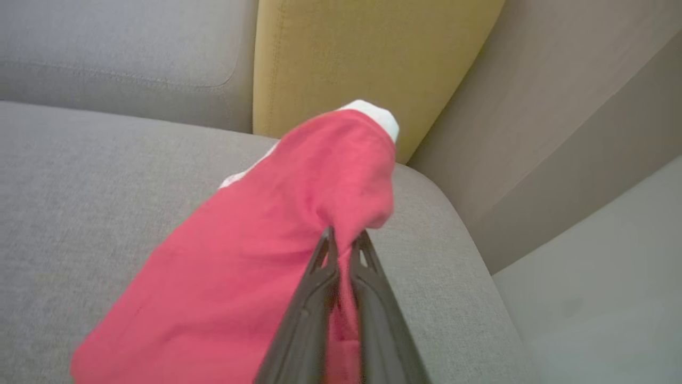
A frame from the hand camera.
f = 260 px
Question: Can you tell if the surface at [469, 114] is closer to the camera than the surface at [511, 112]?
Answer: no

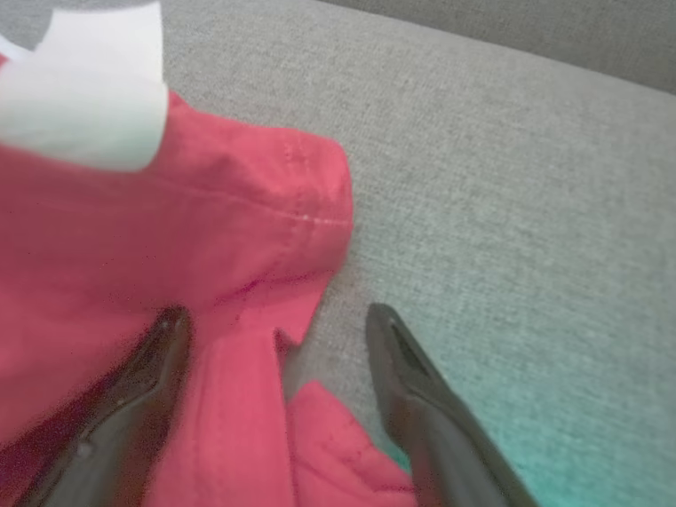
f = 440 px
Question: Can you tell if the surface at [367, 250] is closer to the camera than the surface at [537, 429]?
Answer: no

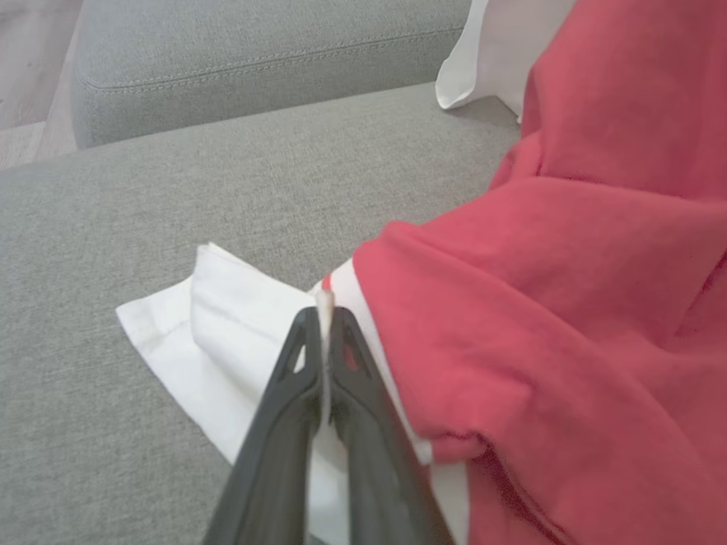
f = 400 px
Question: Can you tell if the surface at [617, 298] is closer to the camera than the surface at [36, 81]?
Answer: yes

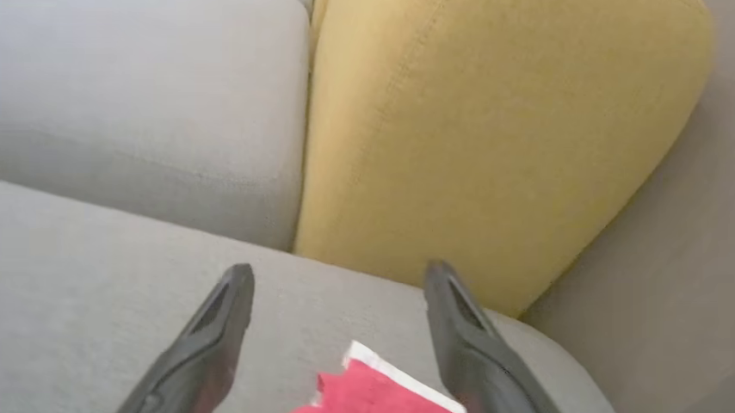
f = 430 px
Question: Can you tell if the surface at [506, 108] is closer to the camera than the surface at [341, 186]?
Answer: yes

